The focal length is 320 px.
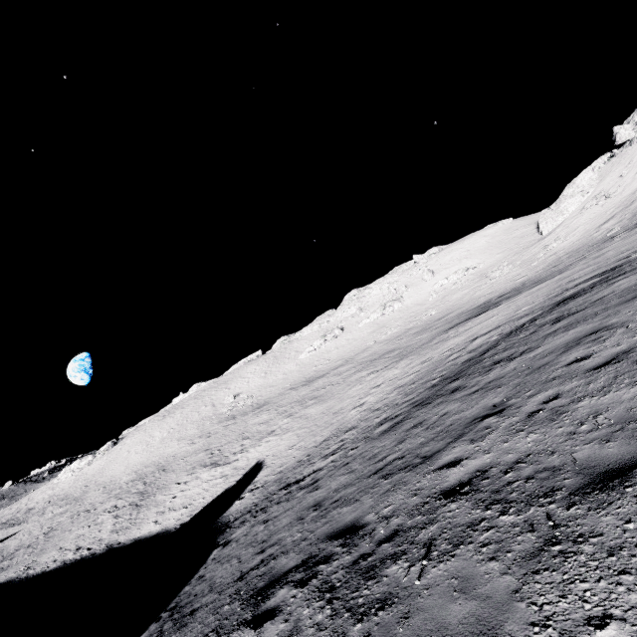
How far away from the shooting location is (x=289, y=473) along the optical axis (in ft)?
70.2

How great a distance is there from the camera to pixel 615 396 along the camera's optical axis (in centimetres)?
501

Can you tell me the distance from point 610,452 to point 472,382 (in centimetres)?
828

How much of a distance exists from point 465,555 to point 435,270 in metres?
77.9

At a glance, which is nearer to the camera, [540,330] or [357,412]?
[540,330]

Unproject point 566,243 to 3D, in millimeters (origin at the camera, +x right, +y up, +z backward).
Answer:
(36280, 10978, -46531)

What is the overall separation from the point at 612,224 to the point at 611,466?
5151 cm

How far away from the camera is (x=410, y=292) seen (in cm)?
7431

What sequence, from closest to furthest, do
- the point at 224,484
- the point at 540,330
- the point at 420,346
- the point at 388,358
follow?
the point at 540,330, the point at 224,484, the point at 420,346, the point at 388,358

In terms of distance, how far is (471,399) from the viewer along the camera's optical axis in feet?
31.7

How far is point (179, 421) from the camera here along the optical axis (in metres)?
66.9

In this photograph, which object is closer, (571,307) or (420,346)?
(571,307)

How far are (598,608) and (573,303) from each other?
15.3 m

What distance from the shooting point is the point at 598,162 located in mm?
56688

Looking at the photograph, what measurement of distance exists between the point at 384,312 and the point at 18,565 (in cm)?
6587

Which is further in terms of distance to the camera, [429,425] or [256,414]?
[256,414]

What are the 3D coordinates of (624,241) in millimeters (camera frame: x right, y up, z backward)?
(28167, 7099, -29312)

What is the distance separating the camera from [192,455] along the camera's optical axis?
44844 mm

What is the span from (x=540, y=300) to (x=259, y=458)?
90.8 ft

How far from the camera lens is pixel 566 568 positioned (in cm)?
273

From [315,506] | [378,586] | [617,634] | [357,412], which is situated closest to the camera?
[617,634]

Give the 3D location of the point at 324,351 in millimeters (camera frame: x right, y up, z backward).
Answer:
(1464, -7544, -72062)

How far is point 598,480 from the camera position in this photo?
3.53m
